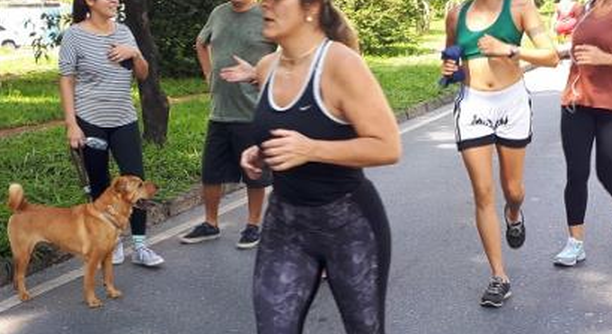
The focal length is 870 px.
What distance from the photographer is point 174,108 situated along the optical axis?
14.4m

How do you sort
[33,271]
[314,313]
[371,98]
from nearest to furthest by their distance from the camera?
[371,98] → [314,313] → [33,271]

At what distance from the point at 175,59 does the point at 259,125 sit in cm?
1818

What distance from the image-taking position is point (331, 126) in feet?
9.19

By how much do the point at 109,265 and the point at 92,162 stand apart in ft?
2.61

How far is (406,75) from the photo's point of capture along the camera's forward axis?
1844 cm

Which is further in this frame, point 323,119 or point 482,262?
point 482,262

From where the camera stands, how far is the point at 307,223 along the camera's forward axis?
9.45ft

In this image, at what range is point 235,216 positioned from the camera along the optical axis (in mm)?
7499

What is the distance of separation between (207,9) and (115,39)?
15.5 m

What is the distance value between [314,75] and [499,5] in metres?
2.57

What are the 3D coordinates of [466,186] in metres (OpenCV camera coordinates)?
(1.54, 0.19, 8.55)

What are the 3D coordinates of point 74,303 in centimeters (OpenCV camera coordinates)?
(-143, 84, 526)

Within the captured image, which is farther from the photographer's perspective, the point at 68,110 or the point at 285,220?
the point at 68,110

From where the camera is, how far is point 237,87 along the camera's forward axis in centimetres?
617

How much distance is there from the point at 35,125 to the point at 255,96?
7615 mm

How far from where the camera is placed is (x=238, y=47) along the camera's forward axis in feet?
19.7

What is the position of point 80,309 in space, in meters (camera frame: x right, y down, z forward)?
(-1.37, 0.86, 5.15)

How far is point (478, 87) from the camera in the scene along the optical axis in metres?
5.11

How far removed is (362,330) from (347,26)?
105cm

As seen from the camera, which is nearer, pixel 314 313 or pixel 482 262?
pixel 314 313

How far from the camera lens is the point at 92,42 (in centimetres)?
555

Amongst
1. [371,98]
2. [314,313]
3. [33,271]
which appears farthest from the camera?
[33,271]
